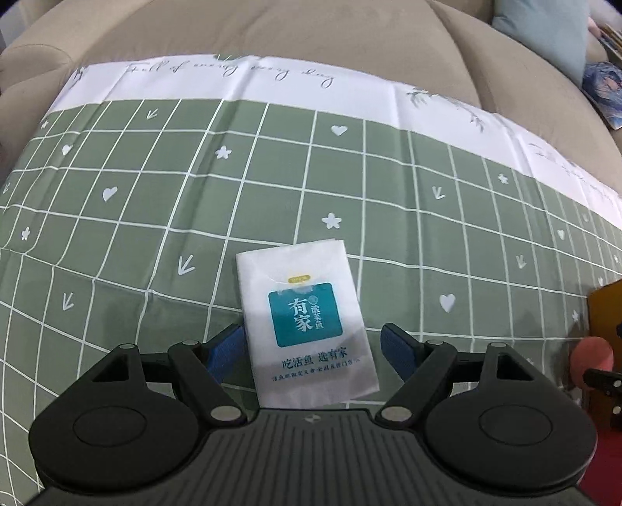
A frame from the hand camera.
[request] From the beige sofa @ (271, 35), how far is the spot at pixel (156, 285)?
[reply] I'd say 34.9 cm.
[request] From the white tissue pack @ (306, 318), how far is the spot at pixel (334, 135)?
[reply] I'd say 16.5 cm.
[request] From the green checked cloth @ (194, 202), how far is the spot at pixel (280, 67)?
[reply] I'd say 19.4 cm.
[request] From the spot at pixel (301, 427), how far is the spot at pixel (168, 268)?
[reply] I'd say 15.8 cm.
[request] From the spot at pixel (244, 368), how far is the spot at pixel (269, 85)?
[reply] I'd say 26.2 cm.
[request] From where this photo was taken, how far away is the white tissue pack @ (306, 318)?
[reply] Looks like 16.1 cm.
